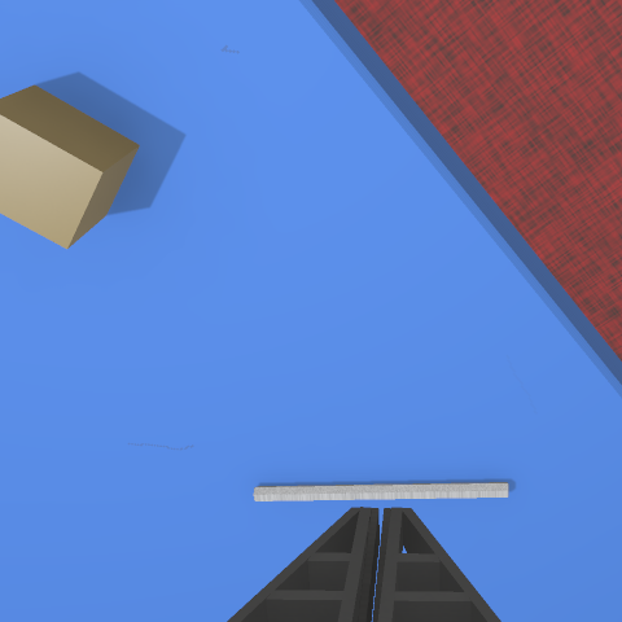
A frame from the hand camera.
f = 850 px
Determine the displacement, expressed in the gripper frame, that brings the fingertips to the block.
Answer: 7.9 cm to the left, 4.6 cm up, 6.6 cm forward.
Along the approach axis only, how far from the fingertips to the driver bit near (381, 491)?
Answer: 8.9 cm.
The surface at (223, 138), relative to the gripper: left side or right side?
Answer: Left.
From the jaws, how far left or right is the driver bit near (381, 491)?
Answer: 0.7 cm to the left.
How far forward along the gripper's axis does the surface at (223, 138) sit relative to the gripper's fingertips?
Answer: 9.1 cm.
